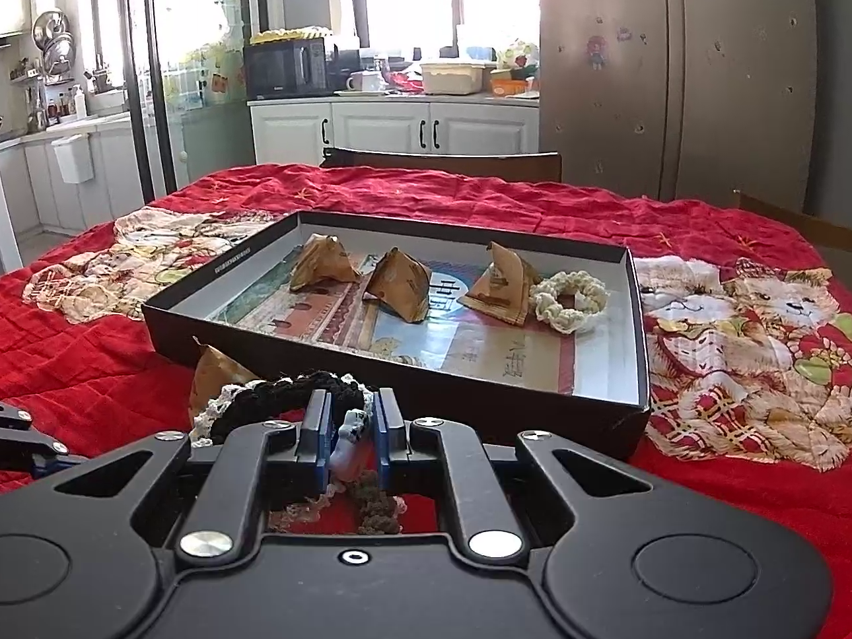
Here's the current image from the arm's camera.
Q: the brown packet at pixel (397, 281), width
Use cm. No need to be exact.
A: 5
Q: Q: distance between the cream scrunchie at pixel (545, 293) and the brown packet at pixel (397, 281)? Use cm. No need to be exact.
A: 11
